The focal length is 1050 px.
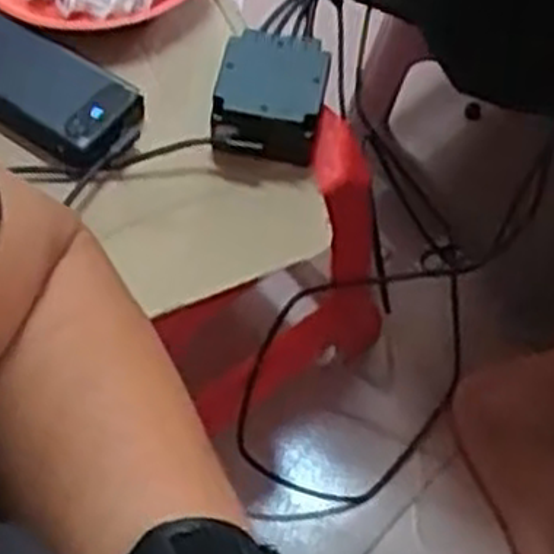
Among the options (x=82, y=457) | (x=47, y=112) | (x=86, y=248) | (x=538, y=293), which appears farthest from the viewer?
(x=538, y=293)

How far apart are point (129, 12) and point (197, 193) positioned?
14.9 cm

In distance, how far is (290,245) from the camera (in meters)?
0.710

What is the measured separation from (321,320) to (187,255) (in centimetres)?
25.6

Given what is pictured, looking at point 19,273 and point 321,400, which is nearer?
point 19,273

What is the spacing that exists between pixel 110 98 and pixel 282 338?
30.7 cm

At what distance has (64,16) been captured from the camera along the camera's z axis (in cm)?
77.0

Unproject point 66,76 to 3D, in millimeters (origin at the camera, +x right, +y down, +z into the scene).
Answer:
(-150, -143, 738)

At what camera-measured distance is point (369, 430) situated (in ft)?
3.057

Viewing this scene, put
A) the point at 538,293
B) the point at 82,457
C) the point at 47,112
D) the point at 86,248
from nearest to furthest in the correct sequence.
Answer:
the point at 82,457 < the point at 86,248 < the point at 47,112 < the point at 538,293

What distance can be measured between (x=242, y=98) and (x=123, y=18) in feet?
0.417

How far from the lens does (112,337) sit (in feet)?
1.166

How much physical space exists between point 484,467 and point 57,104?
463mm

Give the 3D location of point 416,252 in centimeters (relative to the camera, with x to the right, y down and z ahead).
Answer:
(12.8, -2.2, 98.1)

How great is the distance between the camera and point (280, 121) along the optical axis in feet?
2.302

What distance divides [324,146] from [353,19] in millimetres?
165

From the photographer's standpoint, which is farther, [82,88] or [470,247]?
[470,247]

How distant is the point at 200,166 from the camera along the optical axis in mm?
733

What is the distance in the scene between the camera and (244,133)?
0.712 m

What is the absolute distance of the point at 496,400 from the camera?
886 millimetres

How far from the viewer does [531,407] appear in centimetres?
86.7

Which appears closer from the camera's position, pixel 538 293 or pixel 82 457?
pixel 82 457

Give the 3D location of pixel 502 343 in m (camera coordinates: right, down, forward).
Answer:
(0.200, 0.059, 0.951)
